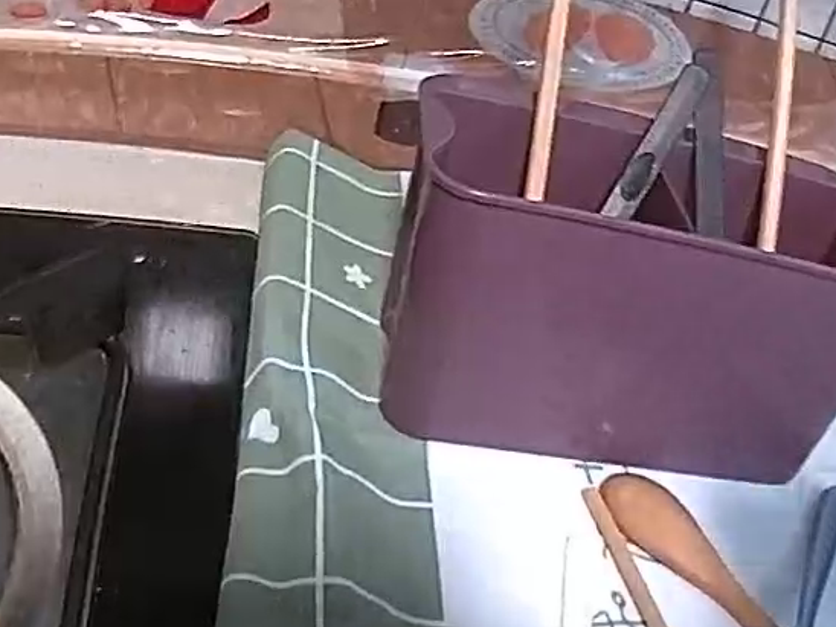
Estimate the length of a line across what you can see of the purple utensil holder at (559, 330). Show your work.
True size ≈ 12.5 cm
Edge pixels: (625, 464), (676, 151)
Size in pixels = √((676 − 625)² + (464 − 151)²) = 317 px
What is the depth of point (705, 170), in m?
0.35
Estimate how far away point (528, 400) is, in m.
0.34
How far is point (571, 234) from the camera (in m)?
0.29
